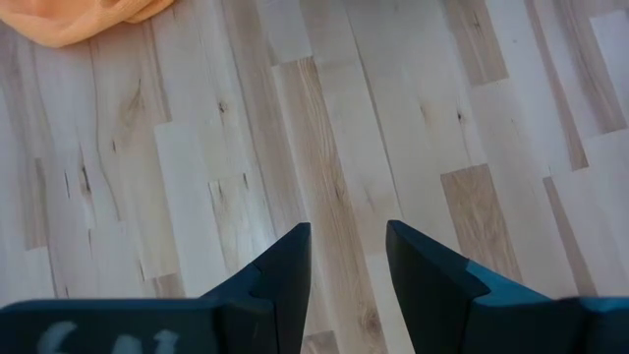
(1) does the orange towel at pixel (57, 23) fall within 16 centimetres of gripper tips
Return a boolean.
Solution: False
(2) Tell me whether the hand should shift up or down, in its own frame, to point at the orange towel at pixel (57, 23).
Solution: Up
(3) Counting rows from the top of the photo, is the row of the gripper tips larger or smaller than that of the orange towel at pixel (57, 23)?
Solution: Larger
